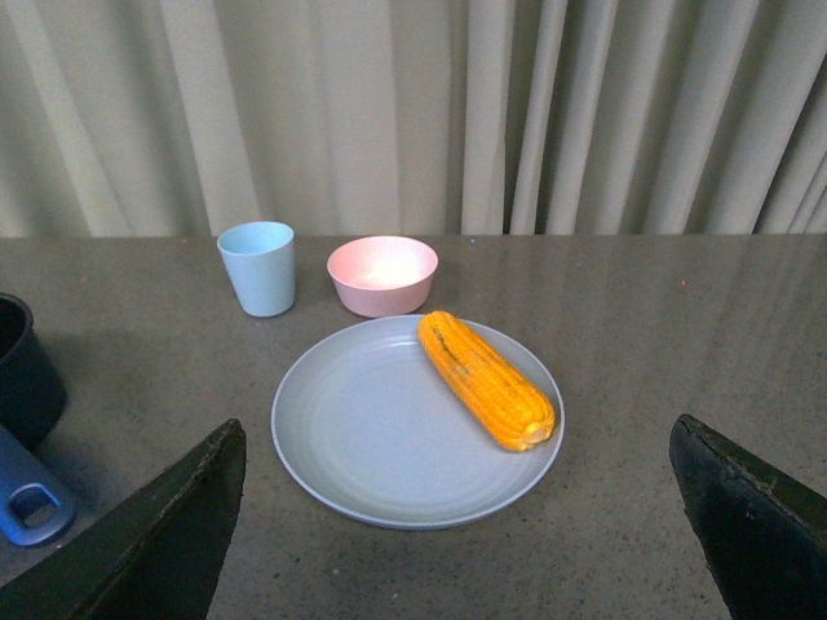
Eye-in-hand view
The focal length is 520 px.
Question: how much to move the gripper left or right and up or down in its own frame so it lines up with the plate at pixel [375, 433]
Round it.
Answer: Left by 4 centimeters, down by 21 centimeters

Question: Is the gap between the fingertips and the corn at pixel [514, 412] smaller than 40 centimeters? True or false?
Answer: True

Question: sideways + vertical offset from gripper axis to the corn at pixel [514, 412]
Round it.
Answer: Right by 6 centimeters, down by 18 centimeters

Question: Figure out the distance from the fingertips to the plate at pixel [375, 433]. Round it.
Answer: 32 centimeters

